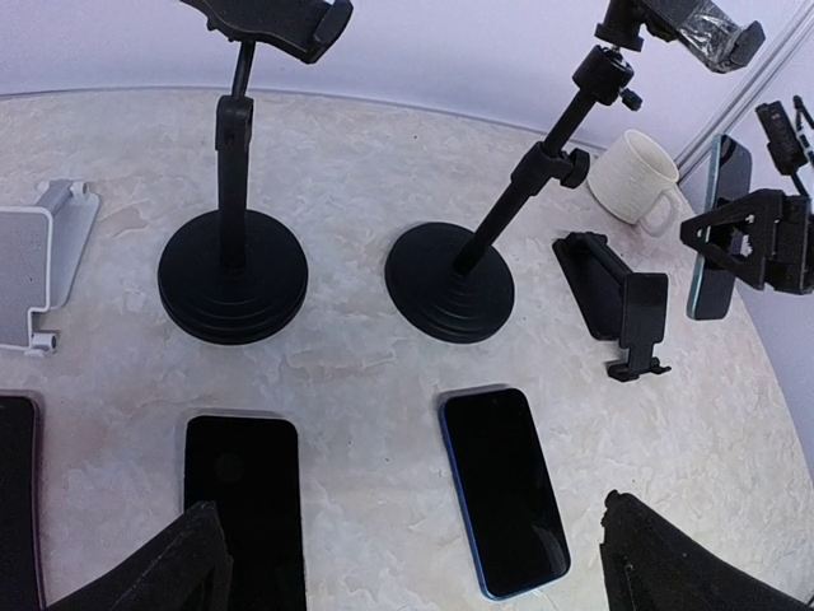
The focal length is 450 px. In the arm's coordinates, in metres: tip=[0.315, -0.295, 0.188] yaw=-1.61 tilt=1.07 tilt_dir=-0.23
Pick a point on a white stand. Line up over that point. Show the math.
White stand: at (43, 236)
Spot straight below the gripper: (314, 552)
Offset right in the image ≈ -0.205 m
Offset up in the image ≈ 0.152 m
Image right, in the arm's axes = (cos(yaw), sin(yaw)) = (cos(-1.61), sin(-1.61)) = (-0.039, -0.999)
Image up, in the arm's axes = (-sin(yaw), cos(yaw)) = (0.999, -0.039)
Move = offset right * image right + offset up * image up = -0.205 * (-0.039, -0.999) + 0.152 * (0.999, -0.039) = (0.160, 0.199) m
New position = tip + move = (0.315, -0.295) + (0.160, 0.199) = (0.475, -0.096) m
Distance to move = sqrt(0.160^2 + 0.199^2) = 0.255 m
Lined up already (within 0.02 m)? 0.255 >= 0.02, so no
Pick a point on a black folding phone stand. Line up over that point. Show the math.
Black folding phone stand: at (233, 267)
Spot straight below the gripper: (314, 552)
Offset right in the image ≈ -0.074 m
Offset up in the image ≈ 0.178 m
Image right, in the arm's axes = (cos(yaw), sin(yaw)) = (cos(-1.61), sin(-1.61)) = (-0.039, -0.999)
Image up, in the arm's axes = (-sin(yaw), cos(yaw)) = (0.999, -0.039)
Move = offset right * image right + offset up * image up = -0.074 * (-0.039, -0.999) + 0.178 * (0.999, -0.039) = (0.181, 0.067) m
New position = tip + move = (0.315, -0.295) + (0.181, 0.067) = (0.496, -0.228) m
Distance to move = sqrt(0.181^2 + 0.067^2) = 0.193 m
Lined up already (within 0.02 m)? 0.193 >= 0.02, so no
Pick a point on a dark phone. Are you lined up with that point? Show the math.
Dark phone: at (242, 465)
Spot straight below the gripper: (314, 552)
Offset right in the image ≈ -0.047 m
Offset up in the image ≈ 0.047 m
Image right, in the arm's axes = (cos(yaw), sin(yaw)) = (cos(-1.61), sin(-1.61)) = (-0.039, -0.999)
Image up, in the arm's axes = (-sin(yaw), cos(yaw)) = (0.999, -0.039)
Move = offset right * image right + offset up * image up = -0.047 * (-0.039, -0.999) + 0.047 * (0.999, -0.039) = (0.049, 0.045) m
New position = tip + move = (0.315, -0.295) + (0.049, 0.045) = (0.364, -0.250) m
Distance to move = sqrt(0.049^2 + 0.045^2) = 0.067 m
Lined up (within 0.02 m)? 0.067 >= 0.02, so no
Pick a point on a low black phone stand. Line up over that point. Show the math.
Low black phone stand: at (623, 304)
Spot straight below the gripper: (314, 552)
Offset right in the image ≈ 0.244 m
Offset up in the image ≈ 0.191 m
Image right, in the arm's axes = (cos(yaw), sin(yaw)) = (cos(-1.61), sin(-1.61)) = (-0.039, -0.999)
Image up, in the arm's axes = (-sin(yaw), cos(yaw)) = (0.999, -0.039)
Move = offset right * image right + offset up * image up = 0.244 * (-0.039, -0.999) + 0.191 * (0.999, -0.039) = (0.181, -0.251) m
New position = tip + move = (0.315, -0.295) + (0.181, -0.251) = (0.496, -0.546) m
Distance to move = sqrt(0.181^2 + (-0.251)^2) = 0.309 m
Lined up already (within 0.02 m)? 0.309 >= 0.02, so no
